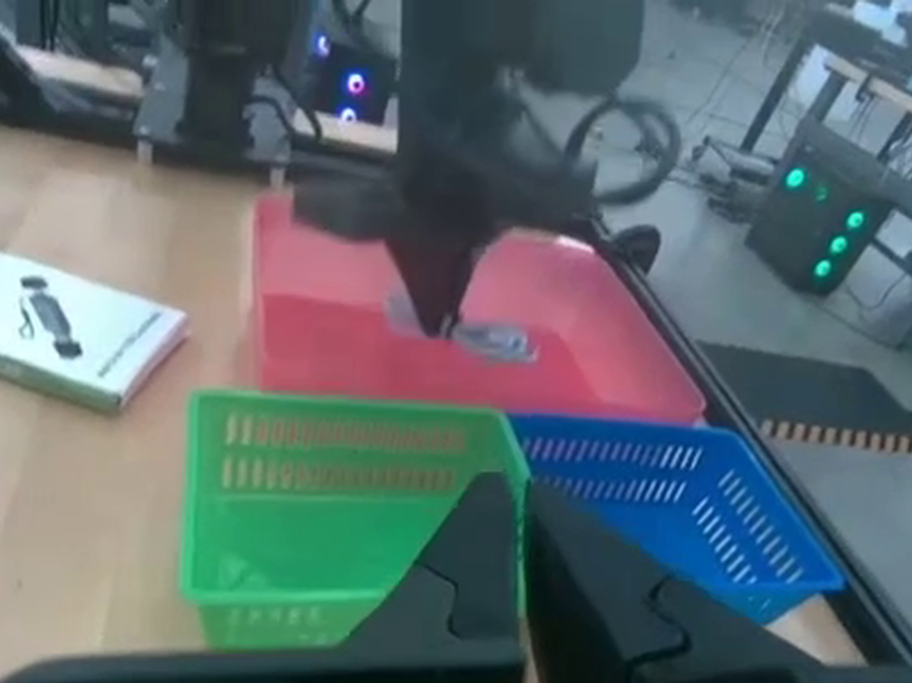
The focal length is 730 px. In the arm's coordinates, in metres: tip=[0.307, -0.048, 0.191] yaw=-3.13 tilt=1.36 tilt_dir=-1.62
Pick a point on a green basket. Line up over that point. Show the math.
Green basket: pixel (341, 511)
Spot straight below the gripper: below the picture
Offset right in the picture ≈ -0.019 m
Offset up in the picture ≈ 0.198 m
Picture right, in the arm's axes = (cos(yaw), sin(yaw)) = (cos(-3.13), sin(-3.13)) = (-1.000, -0.012)
Picture up, in the arm's axes = (-sin(yaw), cos(yaw)) = (0.012, -1.000)
Move = offset right * picture right + offset up * picture up = -0.019 * (-1.000, -0.012) + 0.198 * (0.012, -1.000) = (0.021, -0.198) m
New position = tip + move = (0.307, -0.048) + (0.021, -0.198) = (0.328, -0.246) m
Length of the move = sqrt(0.021^2 + (-0.198)^2) = 0.199 m
Lined up before moving (within 0.02 m)? 0.199 >= 0.02, so no
